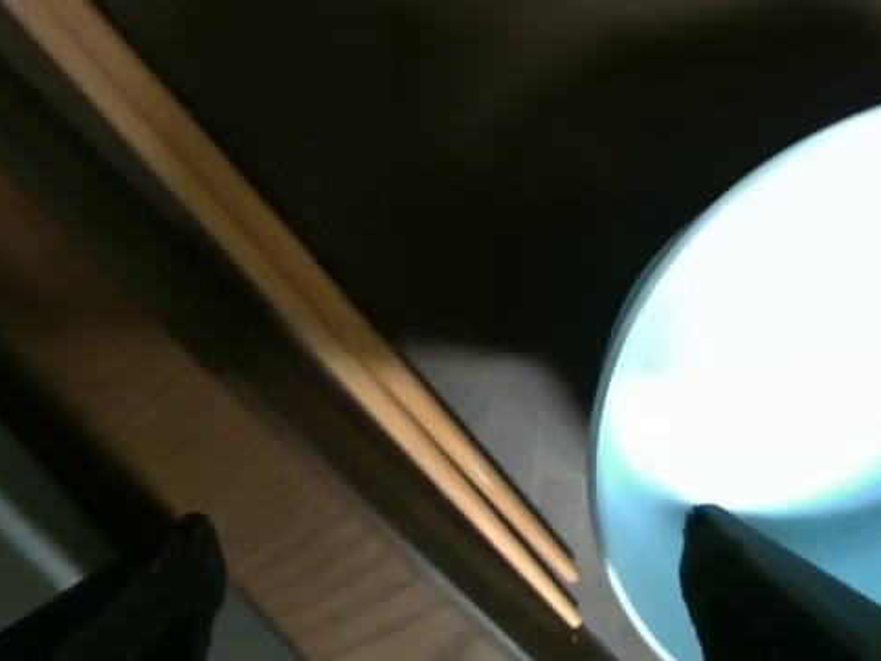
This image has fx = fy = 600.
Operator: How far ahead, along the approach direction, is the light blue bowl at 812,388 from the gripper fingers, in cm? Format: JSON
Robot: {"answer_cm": 5.3}
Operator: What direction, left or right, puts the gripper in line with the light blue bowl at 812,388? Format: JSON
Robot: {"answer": "right"}
